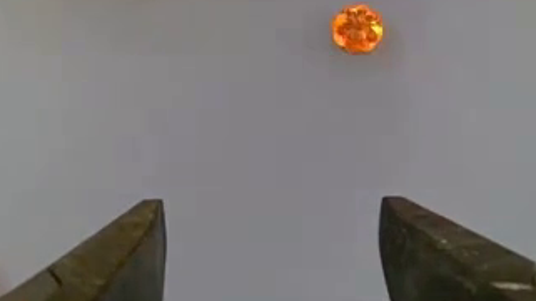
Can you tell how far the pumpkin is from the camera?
I'd estimate 24.9 cm.
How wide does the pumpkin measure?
About 2.3 cm, judging by the image.
